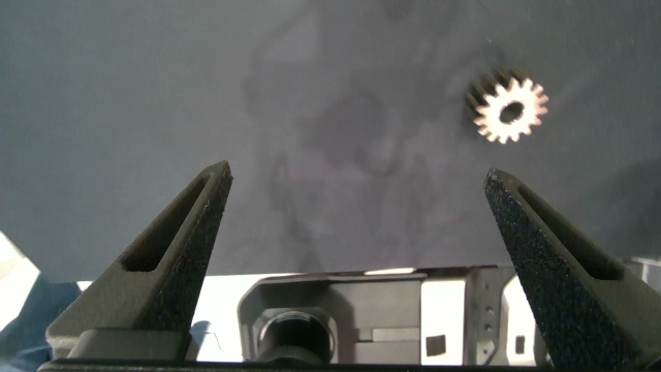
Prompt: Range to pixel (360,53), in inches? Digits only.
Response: 8.1

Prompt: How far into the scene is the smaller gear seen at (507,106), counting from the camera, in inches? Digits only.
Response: 8.3

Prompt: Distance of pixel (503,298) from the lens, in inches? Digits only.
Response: 16.8

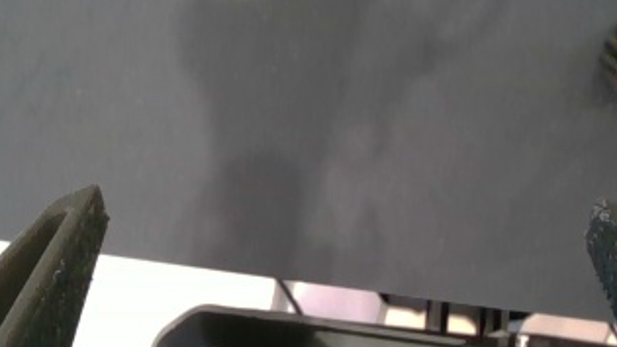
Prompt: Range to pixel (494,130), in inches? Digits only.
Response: 14.1

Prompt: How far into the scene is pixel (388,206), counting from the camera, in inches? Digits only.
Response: 14.9

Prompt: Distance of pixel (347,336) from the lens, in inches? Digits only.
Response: 18.5

